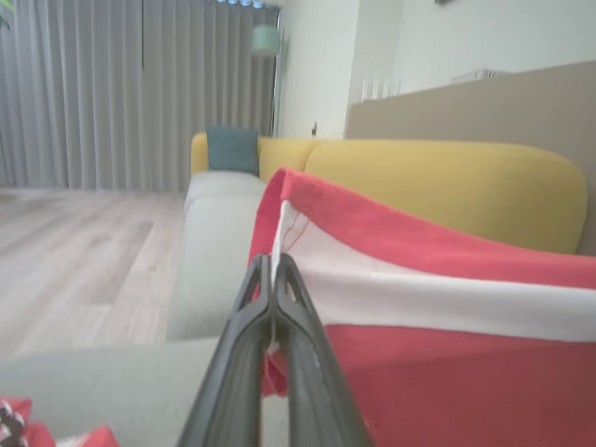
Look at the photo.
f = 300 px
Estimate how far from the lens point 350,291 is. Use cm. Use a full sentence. Point 350,291 is at a depth of 12.4 cm.
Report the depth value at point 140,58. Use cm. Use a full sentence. Seen from the camera, point 140,58 lies at a depth of 307.5 cm.
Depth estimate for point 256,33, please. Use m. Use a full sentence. The camera is separated from point 256,33 by 2.969 m.
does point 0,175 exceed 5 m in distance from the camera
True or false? False.
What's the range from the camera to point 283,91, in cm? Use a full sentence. Relative to the camera, point 283,91 sits at a depth of 324.4 cm.
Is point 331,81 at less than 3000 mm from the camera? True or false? True.
